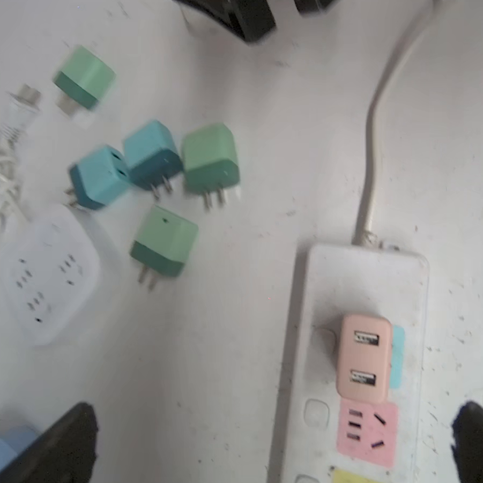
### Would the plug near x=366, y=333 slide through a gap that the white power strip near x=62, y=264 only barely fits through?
yes

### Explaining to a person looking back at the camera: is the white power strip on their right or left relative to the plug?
right

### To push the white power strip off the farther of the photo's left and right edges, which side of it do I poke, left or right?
left

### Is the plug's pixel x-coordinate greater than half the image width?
yes

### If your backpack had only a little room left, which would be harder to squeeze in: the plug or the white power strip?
the white power strip

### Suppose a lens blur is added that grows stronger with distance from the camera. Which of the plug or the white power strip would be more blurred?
the white power strip

